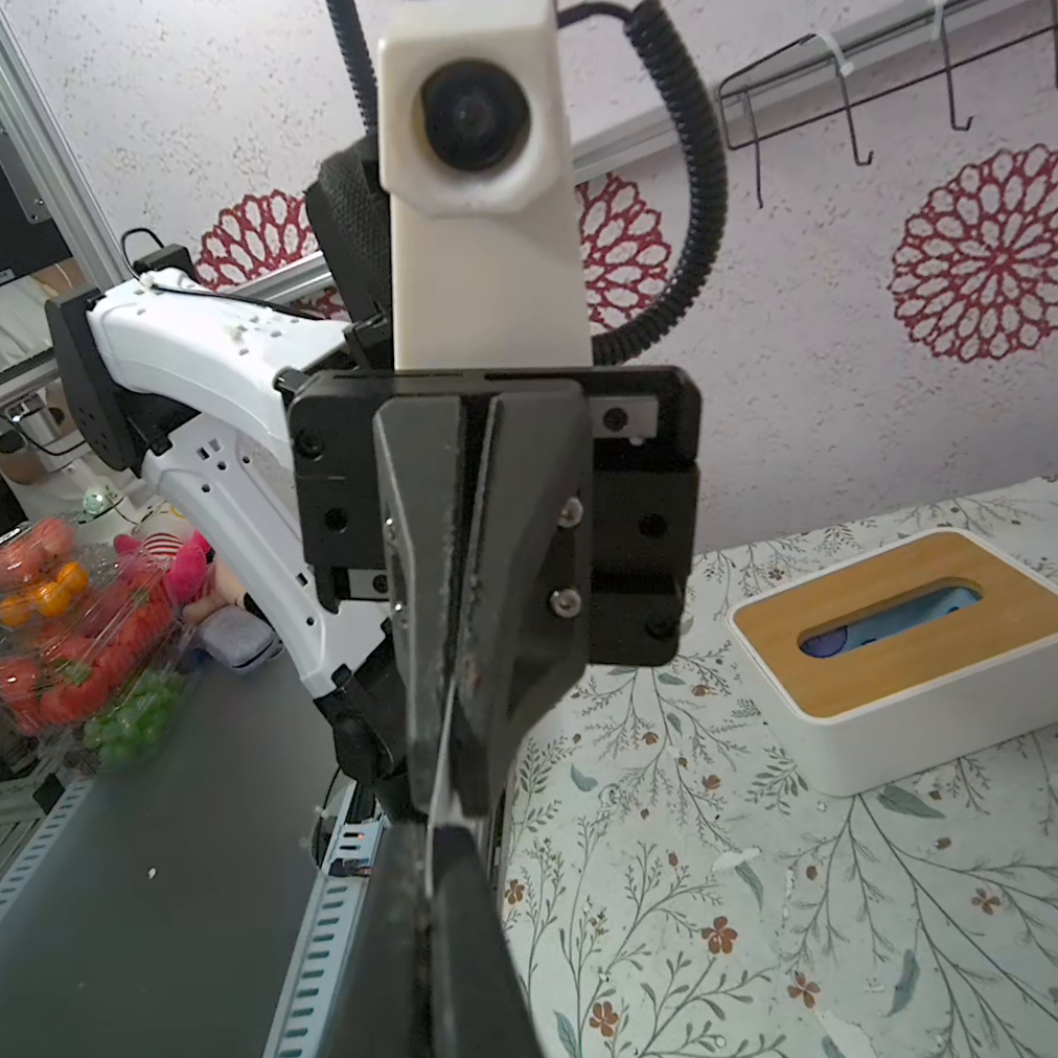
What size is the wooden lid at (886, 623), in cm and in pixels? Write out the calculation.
Real size ≈ 17.0 cm
Edges: (768, 667), (1024, 572)
Size in pixels = √((1024 − 768)² + (667 − 572)²) = 273 px
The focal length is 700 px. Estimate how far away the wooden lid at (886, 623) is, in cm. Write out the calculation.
Depth = focal length × real size / size in pixels = 700 × 17.0 / 273 = 43.6 cm
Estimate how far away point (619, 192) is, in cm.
63.8
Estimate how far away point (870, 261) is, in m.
0.627
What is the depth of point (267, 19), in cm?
62.5
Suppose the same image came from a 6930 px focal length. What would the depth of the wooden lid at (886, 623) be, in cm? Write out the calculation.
Depth = focal length × real size / size in pixels = 6930 × 17.0 / 273 = 431.5 cm
